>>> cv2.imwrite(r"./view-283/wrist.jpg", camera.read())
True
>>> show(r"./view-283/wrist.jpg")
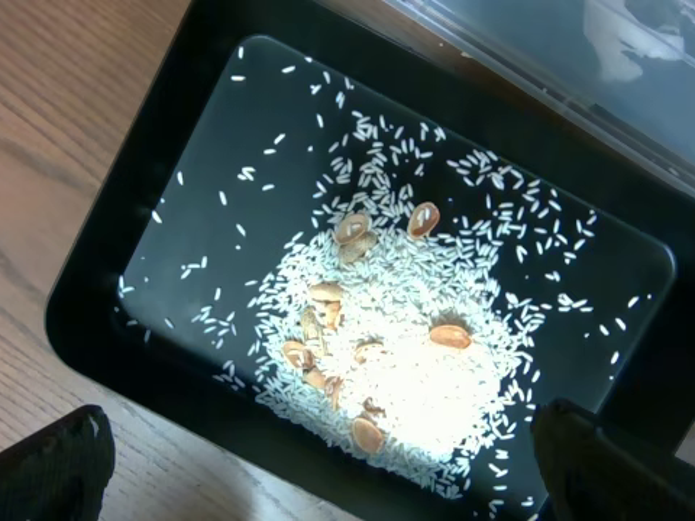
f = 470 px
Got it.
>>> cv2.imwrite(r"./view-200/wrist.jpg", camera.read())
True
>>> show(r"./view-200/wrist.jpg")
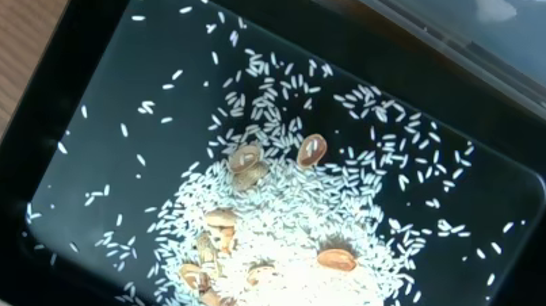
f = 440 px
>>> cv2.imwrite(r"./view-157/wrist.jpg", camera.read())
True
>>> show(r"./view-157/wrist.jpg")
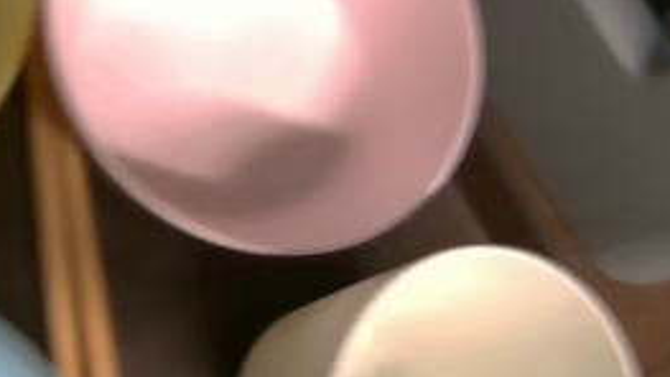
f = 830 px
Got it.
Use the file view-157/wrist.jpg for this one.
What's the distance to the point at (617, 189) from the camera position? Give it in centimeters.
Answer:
28.0 cm
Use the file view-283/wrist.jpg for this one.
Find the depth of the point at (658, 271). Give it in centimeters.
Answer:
24.2 cm
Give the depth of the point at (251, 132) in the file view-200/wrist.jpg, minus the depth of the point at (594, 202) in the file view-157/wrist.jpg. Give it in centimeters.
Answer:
-5.3 cm
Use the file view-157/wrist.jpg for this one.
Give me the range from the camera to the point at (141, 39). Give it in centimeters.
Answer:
23.3 cm
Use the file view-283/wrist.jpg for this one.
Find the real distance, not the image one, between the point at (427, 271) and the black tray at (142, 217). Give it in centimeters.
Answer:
14.5 cm
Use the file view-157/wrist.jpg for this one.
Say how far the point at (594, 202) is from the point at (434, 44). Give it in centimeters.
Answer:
8.9 cm
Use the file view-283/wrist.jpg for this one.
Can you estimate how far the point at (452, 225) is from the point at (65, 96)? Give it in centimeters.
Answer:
20.6 cm
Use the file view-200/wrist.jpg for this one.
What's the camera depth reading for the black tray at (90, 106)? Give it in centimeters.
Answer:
22.7 cm
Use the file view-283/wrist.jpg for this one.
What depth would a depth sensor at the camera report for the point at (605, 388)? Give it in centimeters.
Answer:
24.5 cm
